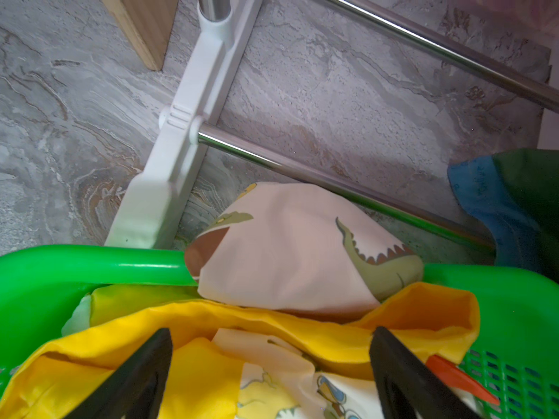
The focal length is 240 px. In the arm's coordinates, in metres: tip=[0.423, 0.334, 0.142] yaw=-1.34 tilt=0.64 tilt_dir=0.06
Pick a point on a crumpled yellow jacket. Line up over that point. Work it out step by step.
Crumpled yellow jacket: at (185, 320)
Going straight down, the gripper lands at: (265, 327)
Offset right in the picture ≈ -0.042 m
Offset up in the picture ≈ -0.004 m
Picture right, in the arm's axes = (cos(yaw), sin(yaw)) = (cos(-1.34), sin(-1.34)) = (0.229, -0.973)
Picture up, in the arm's axes = (-sin(yaw), cos(yaw)) = (0.973, 0.229)
Move = offset right × picture right + offset up × picture up = -0.042 × (0.229, -0.973) + (-0.004) × (0.973, 0.229) = (-0.014, 0.040) m
New position = tip + move = (0.423, 0.334) + (-0.014, 0.040) = (0.409, 0.374) m
Distance to move = √((-0.014)² + 0.040²) = 0.042 m
Lined up before moving (within 0.02 m)? 0.042 ≥ 0.02, so no
